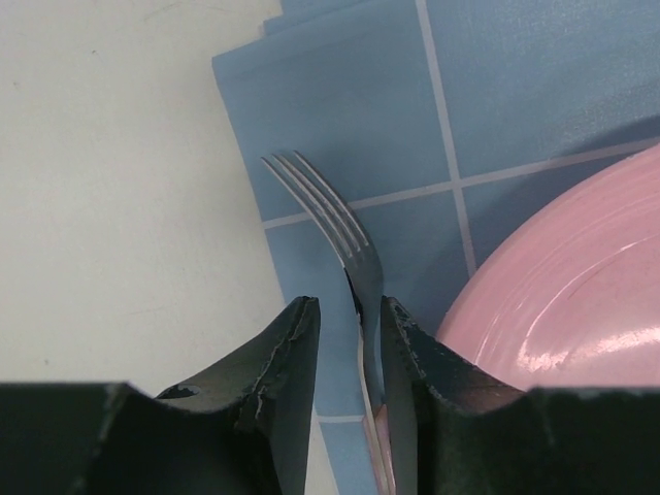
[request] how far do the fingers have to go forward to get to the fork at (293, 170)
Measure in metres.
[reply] Approx. 0.044 m.
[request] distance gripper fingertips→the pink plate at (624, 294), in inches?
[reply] 3.4 in, roughly.
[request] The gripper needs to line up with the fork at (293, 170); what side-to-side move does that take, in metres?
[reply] Approximately 0.020 m to the left.
